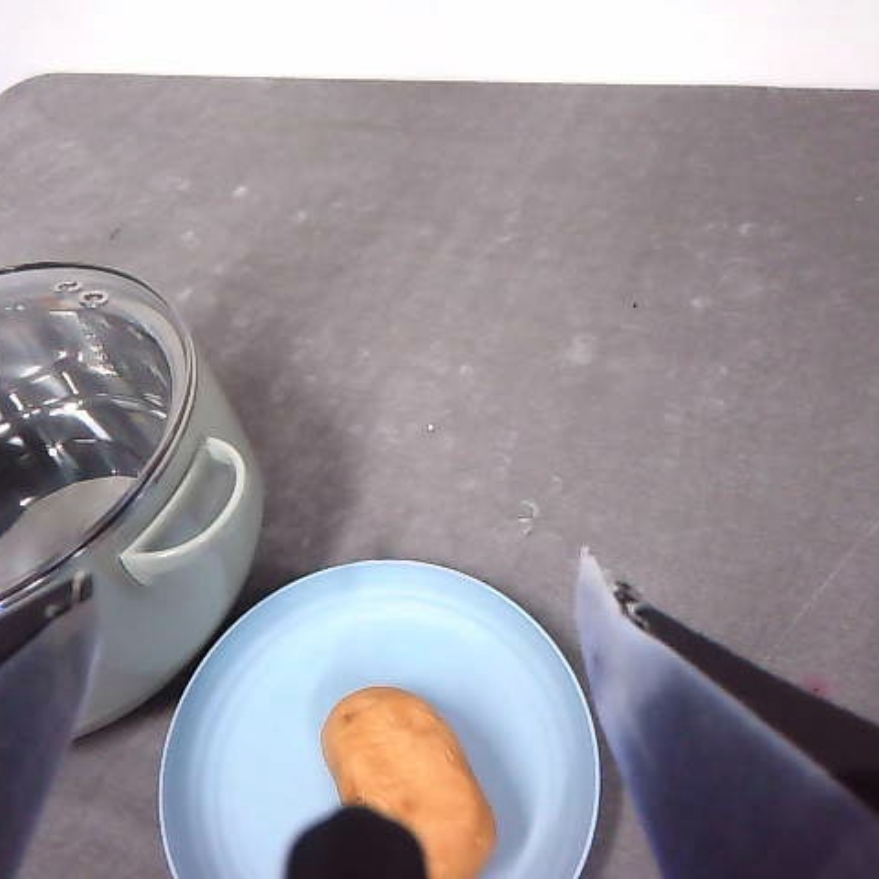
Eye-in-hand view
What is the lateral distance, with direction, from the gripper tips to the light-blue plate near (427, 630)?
4.5 centimetres right
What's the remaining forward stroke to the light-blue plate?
24.5 centimetres
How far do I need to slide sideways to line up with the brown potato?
2.2 centimetres right
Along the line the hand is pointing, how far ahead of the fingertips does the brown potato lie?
15.0 centimetres
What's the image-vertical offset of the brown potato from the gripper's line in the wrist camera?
17.1 centimetres down
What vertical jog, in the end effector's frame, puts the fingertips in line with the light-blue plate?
17.5 centimetres down
